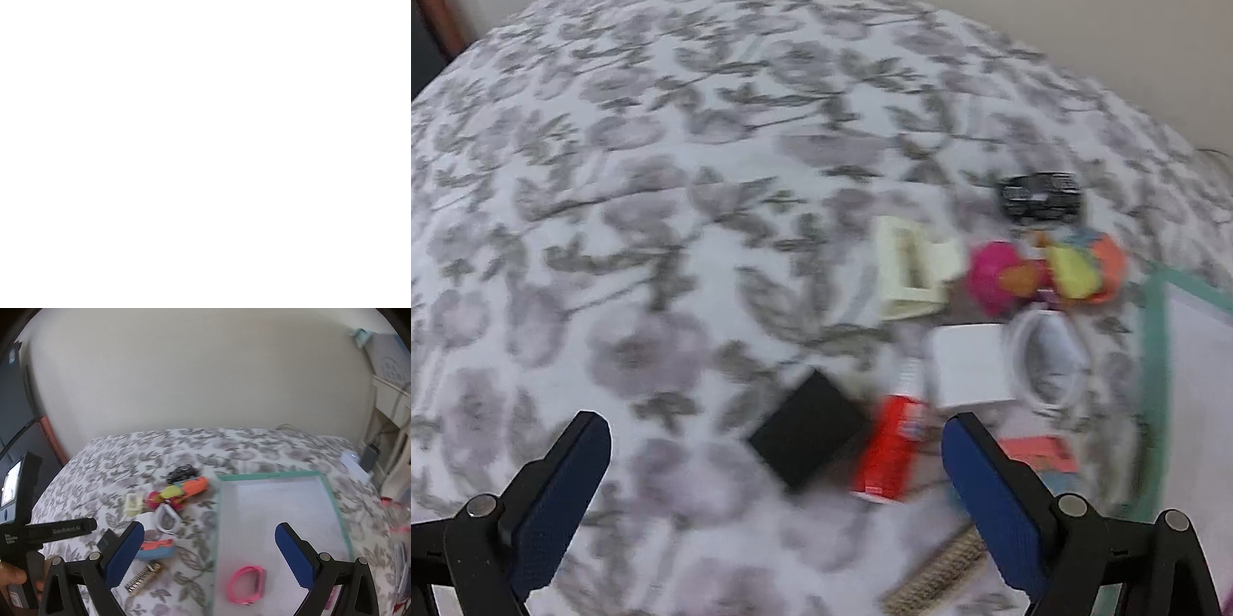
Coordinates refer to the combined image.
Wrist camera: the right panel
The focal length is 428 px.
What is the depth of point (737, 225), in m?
0.265
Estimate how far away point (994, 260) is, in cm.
21.1
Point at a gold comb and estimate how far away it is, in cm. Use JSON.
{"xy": [934, 579], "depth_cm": 16.3}
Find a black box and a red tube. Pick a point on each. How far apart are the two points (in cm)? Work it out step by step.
Black box: at (805, 439), depth ≈ 18.5 cm
Red tube: at (891, 456), depth ≈ 18.4 cm
Gap across the image ≈ 4.1 cm
Depth gap = 18.5 - 18.4 = 0.1 cm
Straight-line distance = √(gap across the image² + depth gap²) = √(4.1² + 0.1²) = 4.1 cm
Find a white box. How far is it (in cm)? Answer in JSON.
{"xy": [969, 366], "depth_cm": 19.6}
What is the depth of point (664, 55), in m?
0.358
